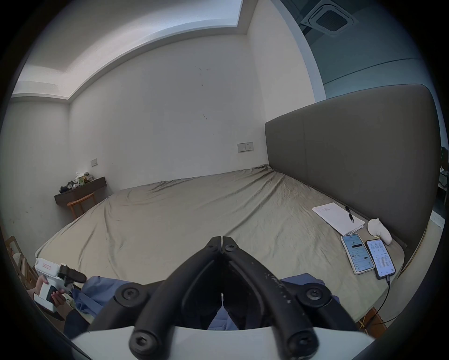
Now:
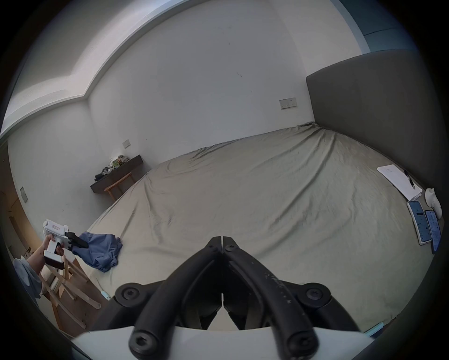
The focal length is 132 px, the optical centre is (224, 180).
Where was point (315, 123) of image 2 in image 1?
[268, 166]
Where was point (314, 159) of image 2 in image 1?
[253, 201]
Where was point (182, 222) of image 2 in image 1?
[131, 248]
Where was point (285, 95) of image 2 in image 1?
[243, 139]
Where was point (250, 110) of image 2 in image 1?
[209, 151]
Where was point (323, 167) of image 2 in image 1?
[258, 210]
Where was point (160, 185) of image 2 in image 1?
[118, 212]
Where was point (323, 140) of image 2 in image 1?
[269, 183]
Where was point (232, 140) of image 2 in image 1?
[190, 177]
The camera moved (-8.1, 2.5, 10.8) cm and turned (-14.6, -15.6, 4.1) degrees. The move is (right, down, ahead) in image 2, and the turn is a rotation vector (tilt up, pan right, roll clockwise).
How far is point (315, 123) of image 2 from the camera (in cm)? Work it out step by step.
Match in image 1: (268, 166)
Lens distortion: too large to triangulate
Depth ≈ 103.5 cm
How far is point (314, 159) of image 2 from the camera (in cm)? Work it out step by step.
Match in image 1: (253, 201)
Lens distortion: too large to triangulate
Depth ≈ 52.6 cm
